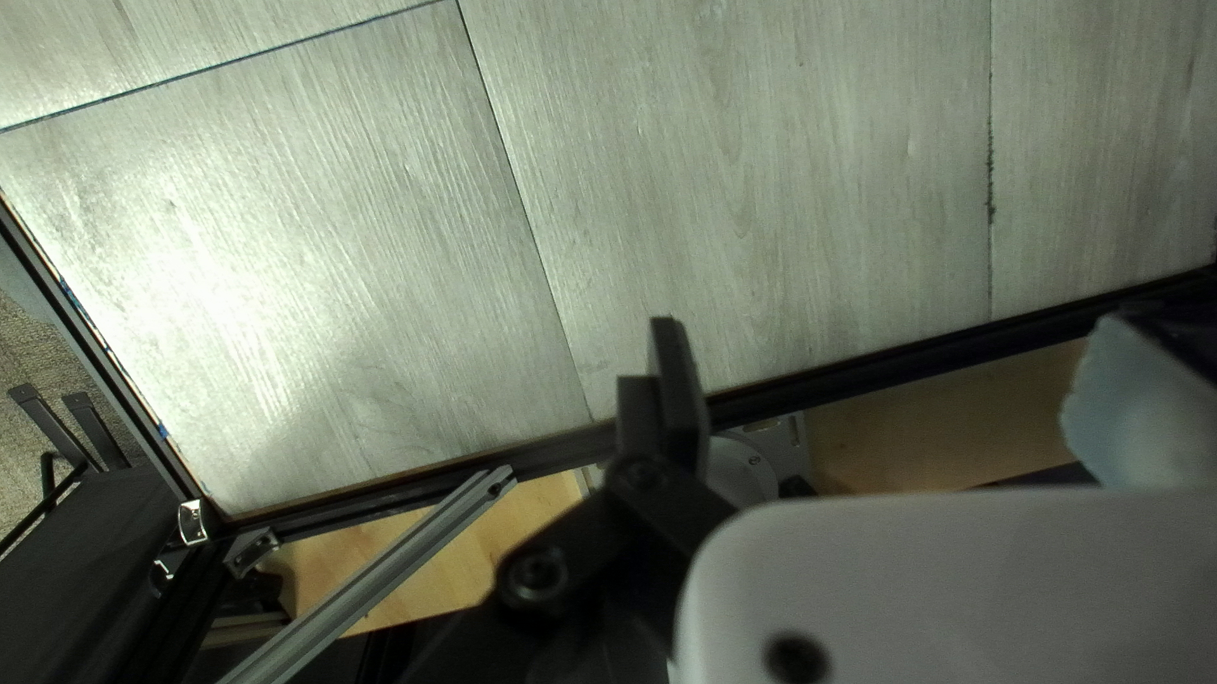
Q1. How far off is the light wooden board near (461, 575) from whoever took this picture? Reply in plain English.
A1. The z-distance from the camera to the light wooden board near (461, 575) is 23.4 inches.

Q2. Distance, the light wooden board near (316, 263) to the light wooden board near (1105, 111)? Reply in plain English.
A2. Measured in 3D, the distance from the light wooden board near (316, 263) to the light wooden board near (1105, 111) is 20.6 inches.

